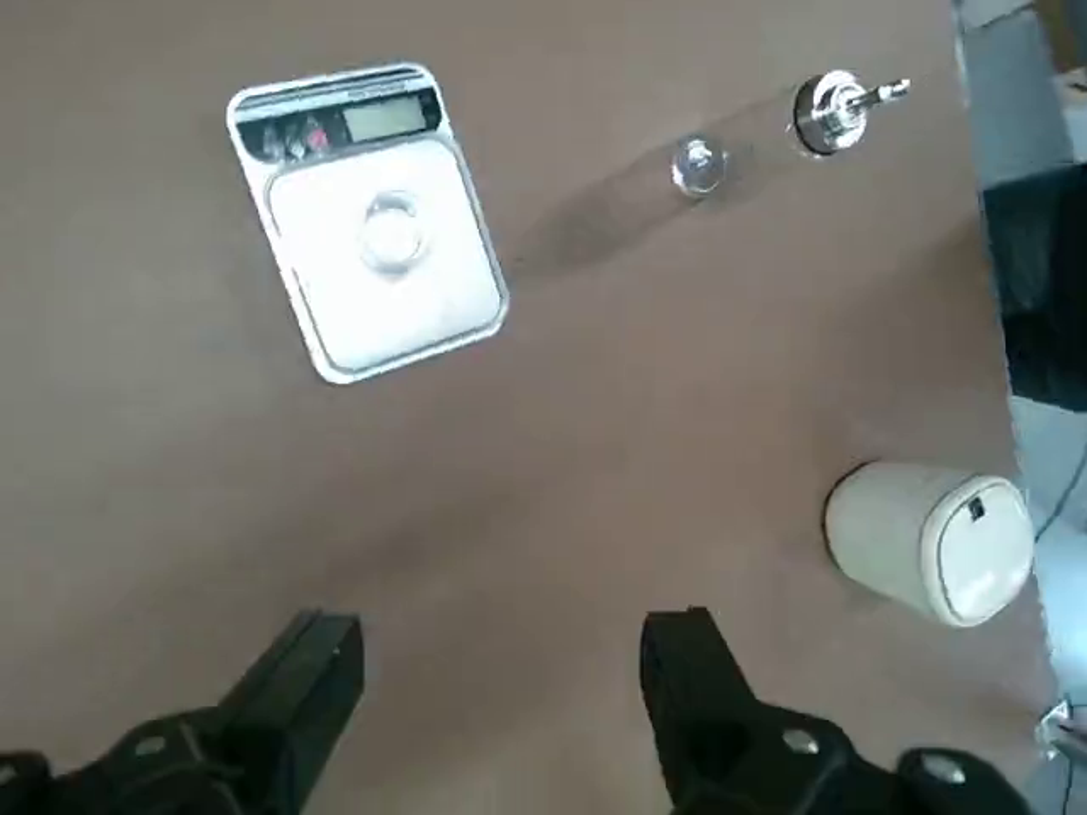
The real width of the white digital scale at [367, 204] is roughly 148 millimeters.
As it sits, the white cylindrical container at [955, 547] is 139 millimeters tall.
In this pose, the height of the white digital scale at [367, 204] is 34 millimeters.
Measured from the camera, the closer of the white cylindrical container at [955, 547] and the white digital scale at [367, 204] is the white digital scale.
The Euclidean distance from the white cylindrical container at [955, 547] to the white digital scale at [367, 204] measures 564 millimeters.
